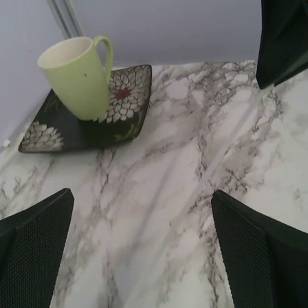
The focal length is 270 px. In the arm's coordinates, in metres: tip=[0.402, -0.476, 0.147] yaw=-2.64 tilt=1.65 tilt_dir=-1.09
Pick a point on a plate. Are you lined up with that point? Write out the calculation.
Plate: pixel (132, 99)
Going straight down, the gripper lands at: (175, 281)
Offset right in the picture ≈ -0.042 m
Offset up in the picture ≈ 0.284 m
Picture right, in the arm's axes = (cos(yaw), sin(yaw)) = (cos(-2.64), sin(-2.64)) = (-0.877, -0.481)
Picture up, in the arm's axes = (-sin(yaw), cos(yaw)) = (0.481, -0.877)
Move = offset right · picture right + offset up · picture up = -0.042 · (-0.877, -0.481) + 0.284 · (0.481, -0.877) = (0.173, -0.229) m
Target = tip + move = (0.402, -0.476) + (0.173, -0.229) = (0.575, -0.705) m
Length of the move = √(0.173² + (-0.229)²) = 0.287 m
Lined up (within 0.02 m)? 0.287 ≥ 0.02, so no
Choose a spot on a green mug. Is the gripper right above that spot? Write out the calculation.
Green mug: pixel (78, 74)
Going straight down, the gripper lands at: (175, 281)
Offset right in the picture ≈ -0.093 m
Offset up in the picture ≈ 0.243 m
Picture right, in the arm's axes = (cos(yaw), sin(yaw)) = (cos(-2.64), sin(-2.64)) = (-0.877, -0.481)
Picture up, in the arm's axes = (-sin(yaw), cos(yaw)) = (0.481, -0.877)
Move = offset right · picture right + offset up · picture up = -0.093 · (-0.877, -0.481) + 0.243 · (0.481, -0.877) = (0.198, -0.168) m
Target = tip + move = (0.402, -0.476) + (0.198, -0.168) = (0.600, -0.644) m
Length of the move = √(0.198² + (-0.168)²) = 0.260 m
Lined up (within 0.02 m)? 0.260 ≥ 0.02, so no
